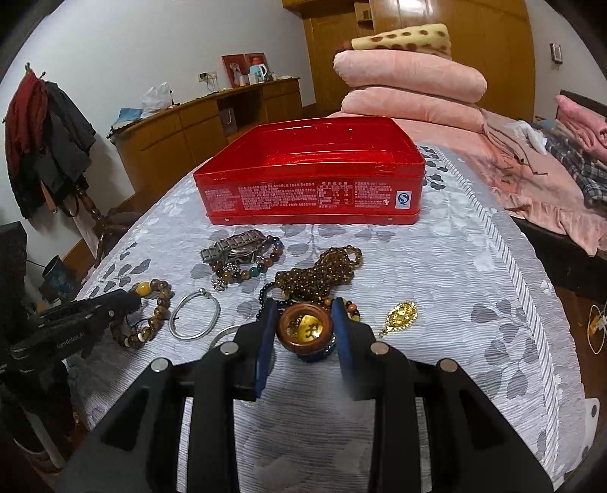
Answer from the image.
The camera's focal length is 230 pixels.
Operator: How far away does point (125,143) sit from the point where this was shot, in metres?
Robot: 1.154 metres.
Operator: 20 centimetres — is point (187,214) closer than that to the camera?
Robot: No.
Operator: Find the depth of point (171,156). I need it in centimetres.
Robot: 136.6 centimetres.
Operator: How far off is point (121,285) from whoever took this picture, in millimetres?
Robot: 208 millimetres.
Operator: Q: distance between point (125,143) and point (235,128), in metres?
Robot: 0.984 metres.
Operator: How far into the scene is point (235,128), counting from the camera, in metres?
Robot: 1.822 metres.
